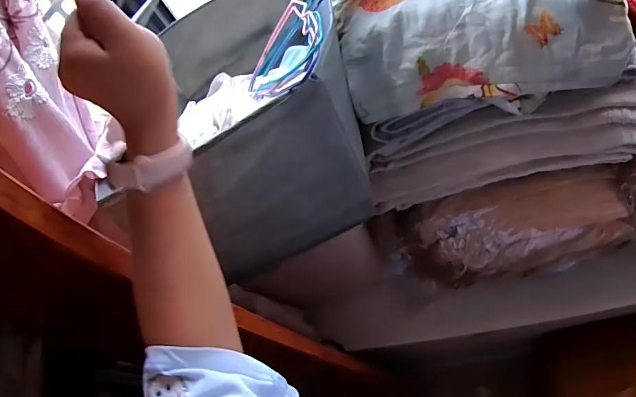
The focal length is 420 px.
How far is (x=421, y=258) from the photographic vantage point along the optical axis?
0.730 m

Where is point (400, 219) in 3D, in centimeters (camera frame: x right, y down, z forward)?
(14.8, 3.9, 74.5)

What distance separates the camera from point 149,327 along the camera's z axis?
0.939 feet

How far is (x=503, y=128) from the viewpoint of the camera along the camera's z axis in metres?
0.625

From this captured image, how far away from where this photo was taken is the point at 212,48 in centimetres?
84.8

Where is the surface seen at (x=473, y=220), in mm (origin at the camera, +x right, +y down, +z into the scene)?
(256, 36, 665)

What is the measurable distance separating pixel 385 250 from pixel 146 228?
54.6cm

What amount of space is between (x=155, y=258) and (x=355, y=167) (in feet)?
0.975

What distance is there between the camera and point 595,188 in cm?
58.6

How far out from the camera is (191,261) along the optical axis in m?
0.299

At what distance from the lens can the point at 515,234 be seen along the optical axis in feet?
2.095

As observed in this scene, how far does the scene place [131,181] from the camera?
0.823 ft

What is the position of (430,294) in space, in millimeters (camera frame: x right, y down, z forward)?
(216, 185, 782)

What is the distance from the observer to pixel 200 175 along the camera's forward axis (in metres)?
0.436
